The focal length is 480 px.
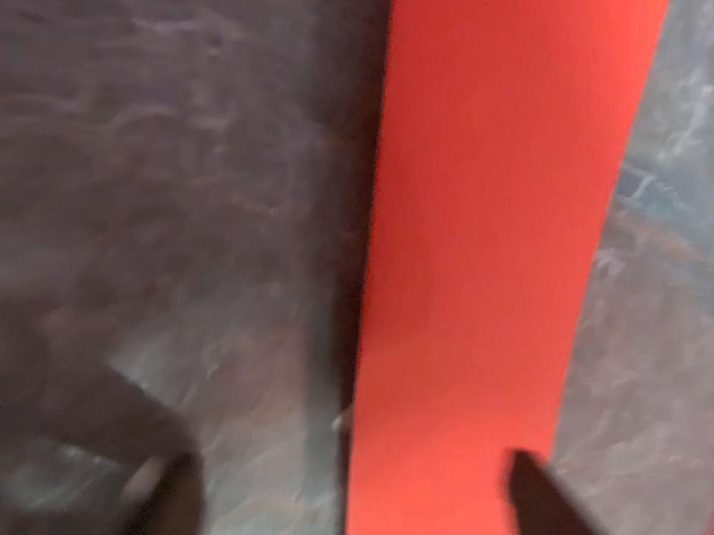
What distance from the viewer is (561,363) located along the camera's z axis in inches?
7.20

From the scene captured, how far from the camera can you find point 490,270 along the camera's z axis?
13.4 cm

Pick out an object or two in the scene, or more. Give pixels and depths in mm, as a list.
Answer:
- single red-orange paper (507, 124): 116 mm

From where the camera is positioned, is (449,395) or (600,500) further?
(600,500)

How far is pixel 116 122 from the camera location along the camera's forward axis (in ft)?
0.217

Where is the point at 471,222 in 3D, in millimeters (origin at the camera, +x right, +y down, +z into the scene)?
(29, -11, 121)

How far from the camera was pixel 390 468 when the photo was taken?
0.139m

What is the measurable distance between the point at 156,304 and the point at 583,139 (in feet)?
0.399

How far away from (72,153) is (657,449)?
353 mm

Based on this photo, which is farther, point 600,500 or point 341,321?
point 600,500

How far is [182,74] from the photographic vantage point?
0.069 meters

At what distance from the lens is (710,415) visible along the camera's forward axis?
0.373m

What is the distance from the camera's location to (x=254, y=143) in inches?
3.13

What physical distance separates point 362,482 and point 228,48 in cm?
10.6

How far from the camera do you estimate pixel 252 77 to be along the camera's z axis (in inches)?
2.95

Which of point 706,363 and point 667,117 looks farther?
point 706,363

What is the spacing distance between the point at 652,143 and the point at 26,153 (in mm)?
185

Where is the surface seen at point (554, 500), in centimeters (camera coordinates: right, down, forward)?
(3.2, 3.5, 8.3)
